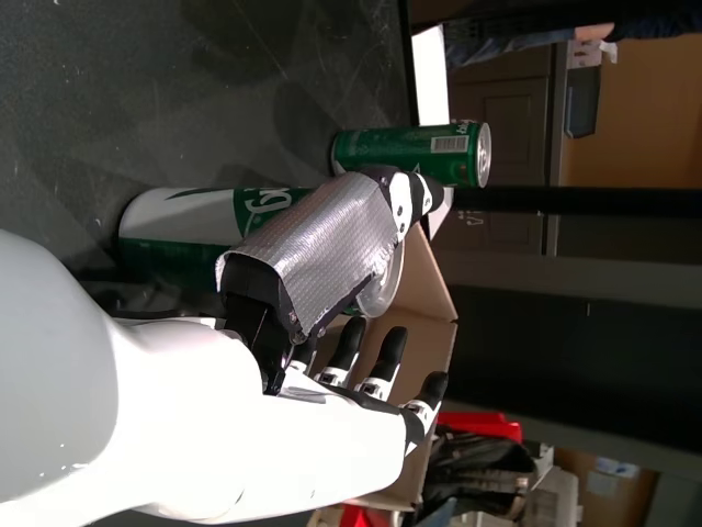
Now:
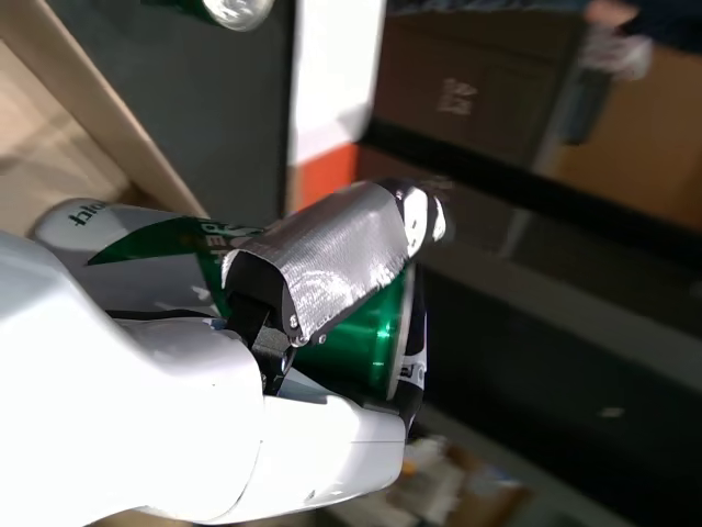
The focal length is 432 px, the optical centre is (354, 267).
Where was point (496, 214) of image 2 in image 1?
[531, 219]
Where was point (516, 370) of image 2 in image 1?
[598, 357]
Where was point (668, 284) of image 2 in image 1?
out of view
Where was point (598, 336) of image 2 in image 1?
[670, 299]
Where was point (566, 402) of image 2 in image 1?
[660, 372]
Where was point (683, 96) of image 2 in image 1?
[663, 63]
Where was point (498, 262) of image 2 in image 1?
[549, 262]
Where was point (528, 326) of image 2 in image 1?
[596, 311]
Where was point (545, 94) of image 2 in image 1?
[543, 104]
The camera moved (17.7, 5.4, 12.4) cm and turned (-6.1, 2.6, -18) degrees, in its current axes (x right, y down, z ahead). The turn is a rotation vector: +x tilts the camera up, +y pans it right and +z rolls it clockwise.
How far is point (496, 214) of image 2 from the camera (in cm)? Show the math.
Match in image 1: (531, 219)
Lens distortion: small
Without the rotation = (531, 219) rotated by (6.1, -2.6, 18) degrees = (524, 228)
Disparity in x = 524 - 496 = 28 px
Pixels from centre = 524 - 354 = 170 px
Depth = (focal length · move right - pixels from centre · move ahead) / disparity = (432 · 17.7 - 170 · 12.4) / 28 = (7646.4 - 2108) / 28 = 5538.4 / 28 = 197.8 cm
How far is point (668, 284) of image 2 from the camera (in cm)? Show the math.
Match in image 1: out of view, so can't triangulate
Estimated depth ≈ 199.6 cm
